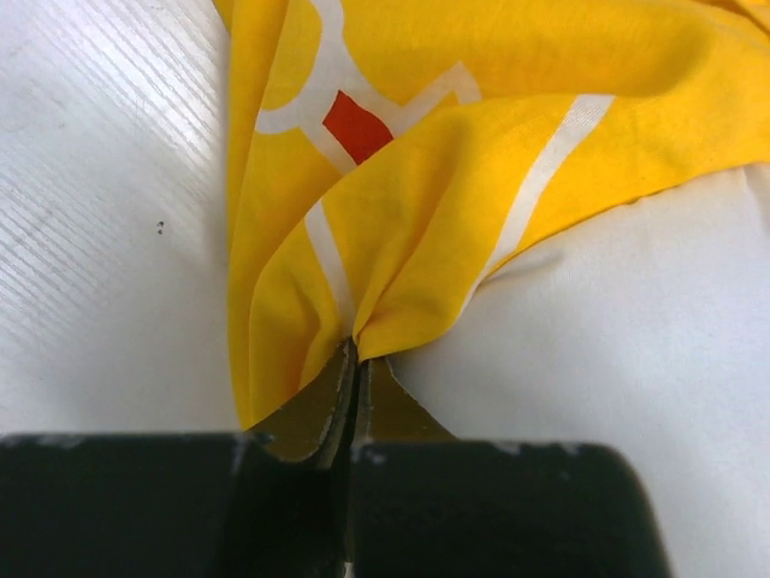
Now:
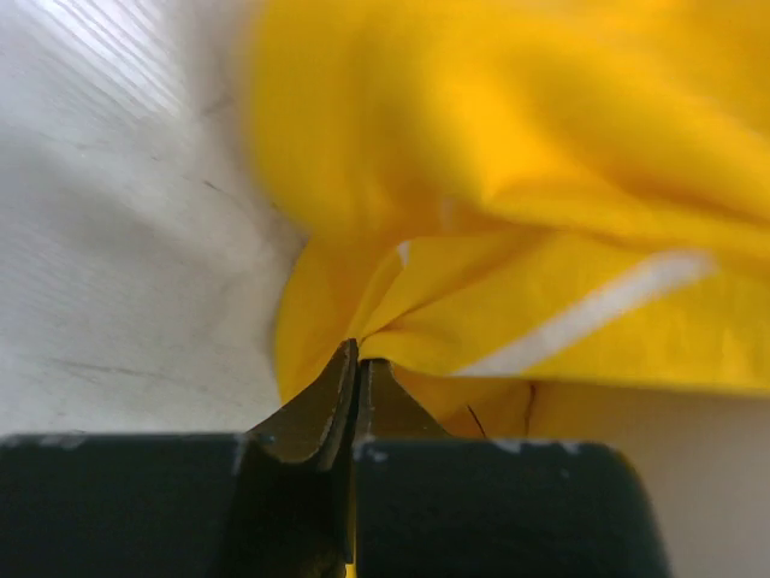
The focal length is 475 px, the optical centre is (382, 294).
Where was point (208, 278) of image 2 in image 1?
hidden
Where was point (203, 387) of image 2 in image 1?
hidden
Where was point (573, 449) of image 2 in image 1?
on the gripper
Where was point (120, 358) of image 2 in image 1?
hidden
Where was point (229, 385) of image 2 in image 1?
hidden
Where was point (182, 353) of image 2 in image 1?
hidden
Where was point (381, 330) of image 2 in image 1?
moved
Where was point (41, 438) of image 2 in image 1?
on the gripper
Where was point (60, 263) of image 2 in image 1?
[214, 372]
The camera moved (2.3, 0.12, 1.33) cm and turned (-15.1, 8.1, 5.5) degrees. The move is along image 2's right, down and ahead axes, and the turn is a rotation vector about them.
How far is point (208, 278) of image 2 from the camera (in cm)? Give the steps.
Same point in image 1: hidden, so can't triangulate
Depth by eye ≈ 20.8 cm
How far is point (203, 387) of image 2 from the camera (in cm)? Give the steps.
Same point in image 1: hidden, so can't triangulate
Depth by eye ≈ 23.1 cm
